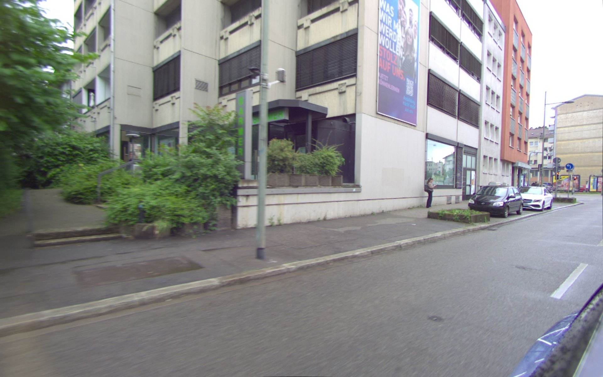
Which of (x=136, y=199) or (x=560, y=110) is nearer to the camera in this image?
(x=136, y=199)

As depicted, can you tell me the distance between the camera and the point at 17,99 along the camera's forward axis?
558 cm

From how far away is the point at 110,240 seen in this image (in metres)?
6.74

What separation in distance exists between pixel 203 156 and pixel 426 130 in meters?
12.9

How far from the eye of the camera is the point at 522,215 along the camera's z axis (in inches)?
605

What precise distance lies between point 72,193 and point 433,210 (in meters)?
15.2

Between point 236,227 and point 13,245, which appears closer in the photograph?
point 13,245

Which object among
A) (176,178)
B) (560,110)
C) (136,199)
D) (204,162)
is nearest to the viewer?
(136,199)

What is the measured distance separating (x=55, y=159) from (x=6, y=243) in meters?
10.7

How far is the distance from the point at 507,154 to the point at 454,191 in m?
12.5

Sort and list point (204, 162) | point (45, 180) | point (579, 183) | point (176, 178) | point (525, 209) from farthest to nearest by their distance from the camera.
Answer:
1. point (579, 183)
2. point (525, 209)
3. point (45, 180)
4. point (176, 178)
5. point (204, 162)

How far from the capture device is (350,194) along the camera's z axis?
1233 centimetres

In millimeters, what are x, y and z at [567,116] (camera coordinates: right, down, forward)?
(58796, -14427, 68001)

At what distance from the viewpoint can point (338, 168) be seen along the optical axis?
12.8 m

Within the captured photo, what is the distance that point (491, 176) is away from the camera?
1045 inches

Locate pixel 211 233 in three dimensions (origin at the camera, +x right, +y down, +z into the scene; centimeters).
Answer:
(-216, 117, 786)

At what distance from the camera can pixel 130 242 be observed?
664cm

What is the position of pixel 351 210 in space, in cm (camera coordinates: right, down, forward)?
(217, 100, 1242)

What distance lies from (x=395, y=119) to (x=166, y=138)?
479 inches

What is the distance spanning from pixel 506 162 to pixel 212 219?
32.4 metres

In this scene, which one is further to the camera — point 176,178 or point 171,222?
point 176,178

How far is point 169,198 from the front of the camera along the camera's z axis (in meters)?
7.63

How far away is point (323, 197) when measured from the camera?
36.6ft
